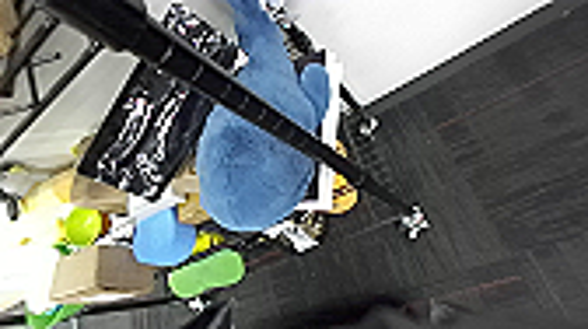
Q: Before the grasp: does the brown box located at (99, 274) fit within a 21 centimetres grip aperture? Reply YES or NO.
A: YES
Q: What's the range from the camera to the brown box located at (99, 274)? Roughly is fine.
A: 60 centimetres
